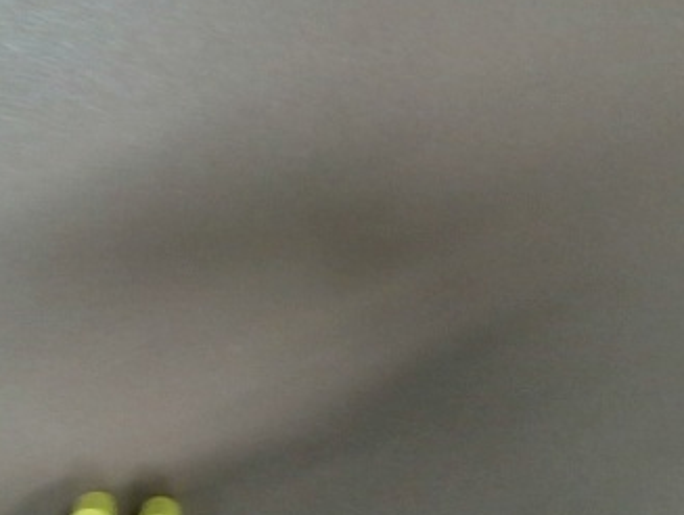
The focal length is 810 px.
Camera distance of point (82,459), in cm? The depth is 17.5 cm.
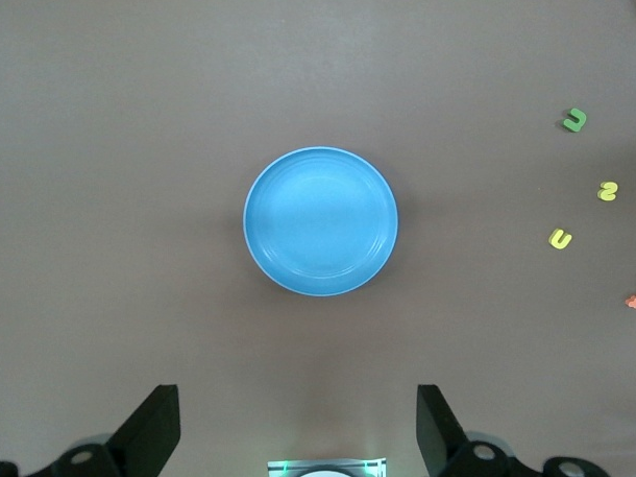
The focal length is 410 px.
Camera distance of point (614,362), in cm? The depth is 59.4 cm.
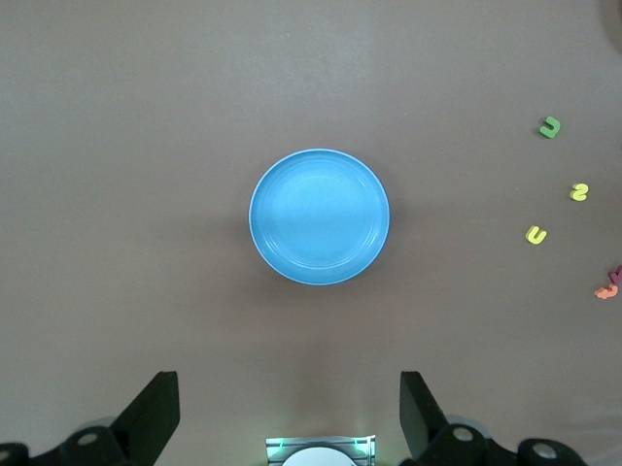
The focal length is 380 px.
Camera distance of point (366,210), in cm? The depth is 54.2 cm.
